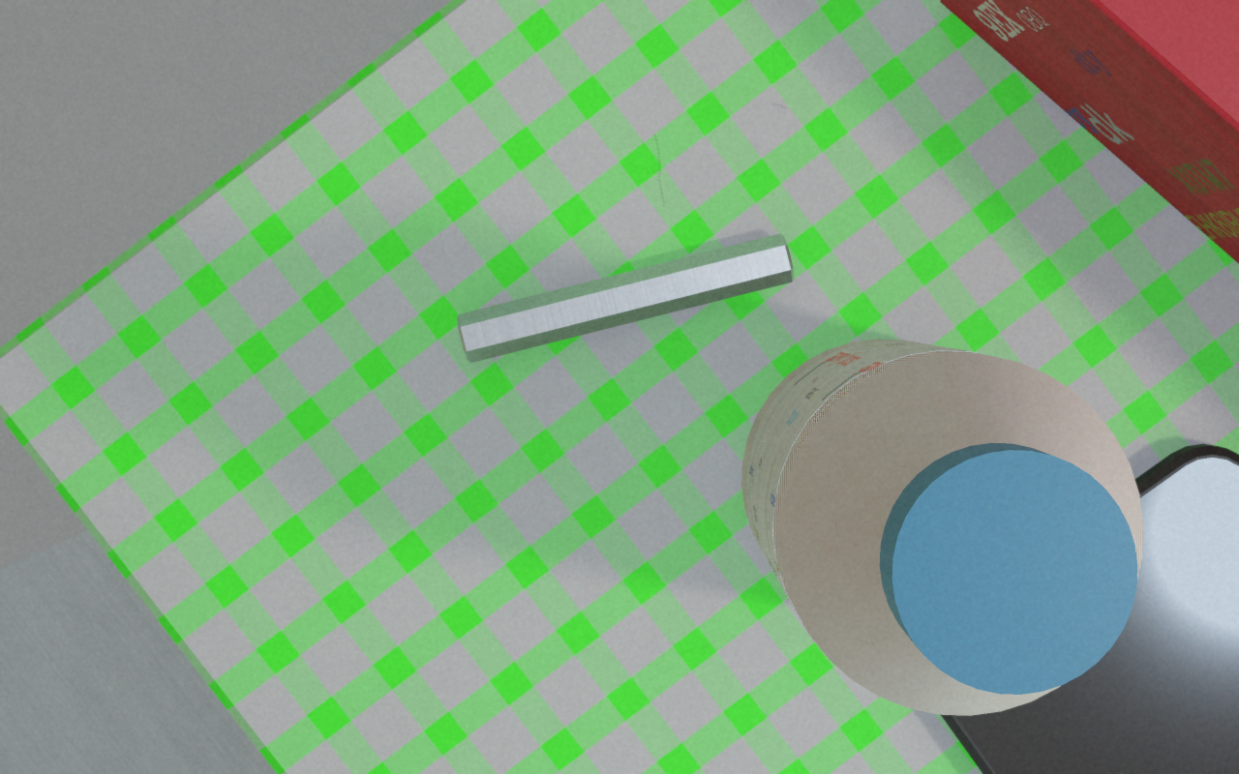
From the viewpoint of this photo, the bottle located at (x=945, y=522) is 274 mm away.
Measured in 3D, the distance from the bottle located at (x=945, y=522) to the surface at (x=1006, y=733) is 143 mm.
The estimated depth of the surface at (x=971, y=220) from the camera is 411 mm.
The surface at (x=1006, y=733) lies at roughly 406 mm from the camera.
